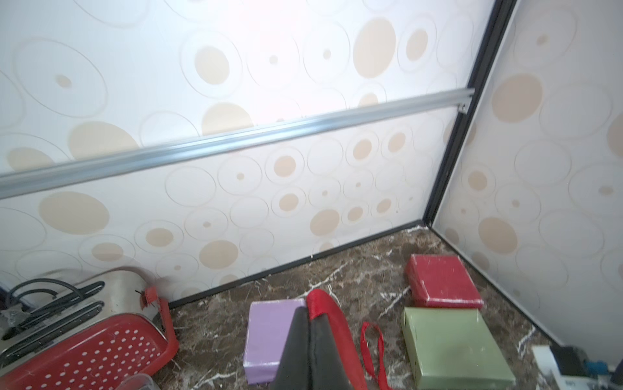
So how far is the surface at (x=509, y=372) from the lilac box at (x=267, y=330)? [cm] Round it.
49
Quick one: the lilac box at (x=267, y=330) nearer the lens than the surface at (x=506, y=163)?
yes
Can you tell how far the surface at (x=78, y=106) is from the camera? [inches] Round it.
14
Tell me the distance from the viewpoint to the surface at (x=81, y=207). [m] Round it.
0.45
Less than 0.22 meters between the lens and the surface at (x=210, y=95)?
no
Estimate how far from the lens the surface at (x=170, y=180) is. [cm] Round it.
48
